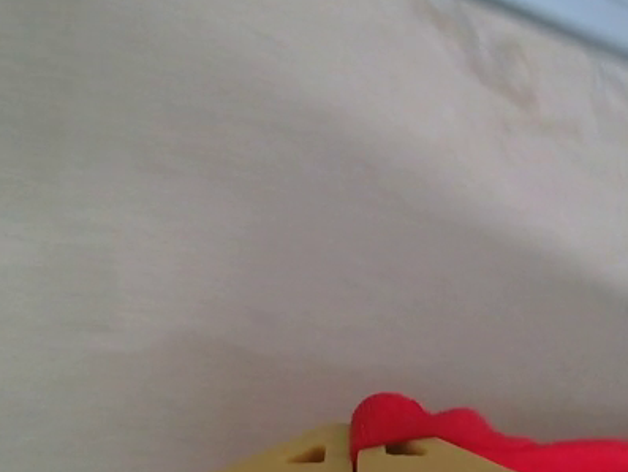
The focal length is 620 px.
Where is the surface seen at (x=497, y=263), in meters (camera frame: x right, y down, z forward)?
(0.058, 0.009, 0.194)

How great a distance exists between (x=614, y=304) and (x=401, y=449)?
0.528 feet

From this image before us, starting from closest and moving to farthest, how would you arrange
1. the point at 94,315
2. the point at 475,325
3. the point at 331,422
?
the point at 94,315
the point at 331,422
the point at 475,325

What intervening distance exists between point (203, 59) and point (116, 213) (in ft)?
0.151

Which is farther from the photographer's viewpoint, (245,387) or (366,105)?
(366,105)

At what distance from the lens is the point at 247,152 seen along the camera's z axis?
0.541ft

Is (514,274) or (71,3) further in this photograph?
(514,274)

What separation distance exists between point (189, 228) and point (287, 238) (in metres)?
0.026

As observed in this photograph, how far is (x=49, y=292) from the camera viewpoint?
14.4 cm

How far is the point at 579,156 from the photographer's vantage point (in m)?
0.211

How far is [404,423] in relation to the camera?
3.52 inches

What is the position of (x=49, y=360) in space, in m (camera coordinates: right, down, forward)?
(-0.060, 0.028, 0.143)

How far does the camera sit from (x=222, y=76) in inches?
6.45

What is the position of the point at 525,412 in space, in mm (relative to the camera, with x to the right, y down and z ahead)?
(68, 56, 193)

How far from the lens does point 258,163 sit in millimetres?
166

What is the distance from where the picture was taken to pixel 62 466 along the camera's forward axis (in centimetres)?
14.2

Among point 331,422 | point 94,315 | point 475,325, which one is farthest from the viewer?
point 475,325

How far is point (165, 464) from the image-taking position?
15.1 centimetres

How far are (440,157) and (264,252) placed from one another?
6.4 cm

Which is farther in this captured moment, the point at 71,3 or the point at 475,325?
the point at 475,325

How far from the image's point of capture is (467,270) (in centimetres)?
18.9

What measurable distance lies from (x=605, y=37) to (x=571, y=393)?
13.1cm

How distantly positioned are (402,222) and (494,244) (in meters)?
0.034
